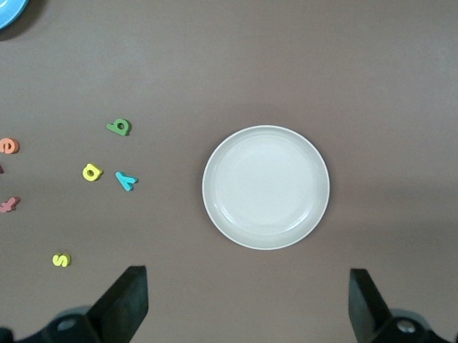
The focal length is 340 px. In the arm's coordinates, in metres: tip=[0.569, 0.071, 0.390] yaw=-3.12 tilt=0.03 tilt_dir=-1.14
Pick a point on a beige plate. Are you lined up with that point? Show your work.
Beige plate: pixel (264, 188)
Going straight down, the gripper lands at: (267, 167)
Offset right in the image ≈ -0.006 m
Offset up in the image ≈ -0.034 m
Image right, in the arm's axes = (cos(yaw), sin(yaw)) = (cos(-3.12), sin(-3.12)) = (-1.000, -0.022)
Image up, in the arm's axes = (-sin(yaw), cos(yaw)) = (0.022, -1.000)
Move = offset right × image right + offset up × image up = -0.006 × (-1.000, -0.022) + (-0.034) × (0.022, -1.000) = (0.005, 0.034) m
New position = tip + move = (0.569, 0.071) + (0.005, 0.034) = (0.574, 0.105) m
Distance to move = √(0.005² + 0.034²) = 0.034 m
Lined up (within 0.02 m)? 0.034 ≥ 0.02, so no
